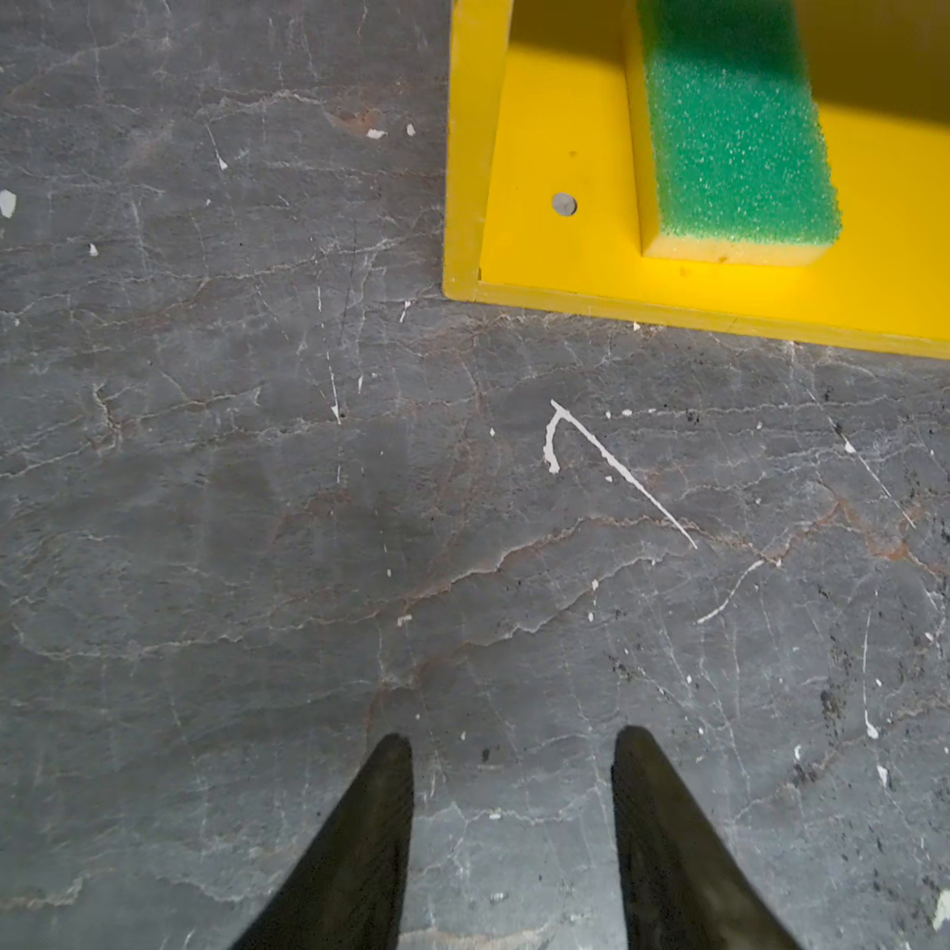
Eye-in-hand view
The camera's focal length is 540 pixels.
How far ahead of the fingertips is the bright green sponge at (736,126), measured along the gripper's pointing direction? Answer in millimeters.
170 mm

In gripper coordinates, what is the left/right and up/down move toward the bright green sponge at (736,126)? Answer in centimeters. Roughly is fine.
8 cm right, then 10 cm up

